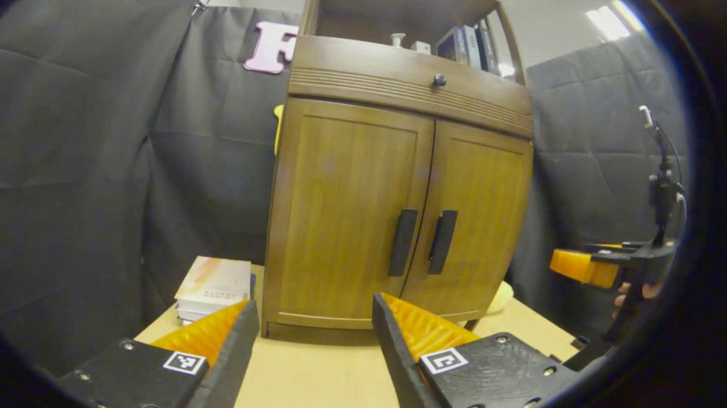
how far away is the point at <512, 234> from the camera in this shot
Use millimetres.
About 571 mm
Say the depth of the point at <368, 323>. Use millimetres.
About 548 mm
Is the point at <340, 145> at a shallower depth than the point at <352, 291>? Return a boolean.
True
The point at <467, 257>: more than 300 mm from the lens or not? Return a boolean.
True
Tell me if the point at <463, 33> is farther away than the point at <214, 38>. Return a boolean.
False
Give the 3D distance separating the point at <368, 323> and the point at <214, 38>. Use millimetres.
About 1374 mm
